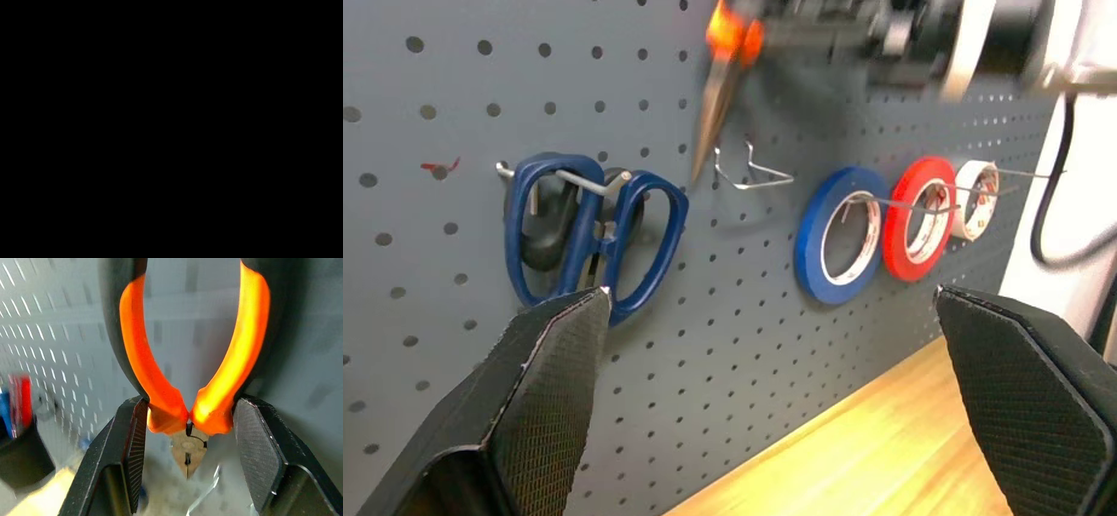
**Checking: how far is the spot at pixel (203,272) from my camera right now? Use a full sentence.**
The camera's distance to the spot at pixel (203,272) comes out to 77 millimeters.

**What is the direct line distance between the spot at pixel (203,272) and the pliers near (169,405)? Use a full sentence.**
Between the spot at pixel (203,272) and the pliers near (169,405), the distance is 53 millimeters.

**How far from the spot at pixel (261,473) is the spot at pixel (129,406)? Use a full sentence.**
A string stretched from the spot at pixel (129,406) to the spot at pixel (261,473) would measure 51 millimeters.

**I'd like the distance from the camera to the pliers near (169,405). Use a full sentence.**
The distance from the camera to the pliers near (169,405) is 88 millimeters.

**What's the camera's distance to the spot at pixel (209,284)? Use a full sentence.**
Judging by eye, the spot at pixel (209,284) is 78 millimeters from the camera.

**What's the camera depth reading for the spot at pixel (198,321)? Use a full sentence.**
The spot at pixel (198,321) is at a depth of 90 millimeters.

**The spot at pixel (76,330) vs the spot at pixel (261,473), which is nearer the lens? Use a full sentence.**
Between the spot at pixel (76,330) and the spot at pixel (261,473), the one more in the foreground is the spot at pixel (261,473).

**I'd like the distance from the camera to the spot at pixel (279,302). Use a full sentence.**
The spot at pixel (279,302) appears at a camera distance of 62 millimeters.

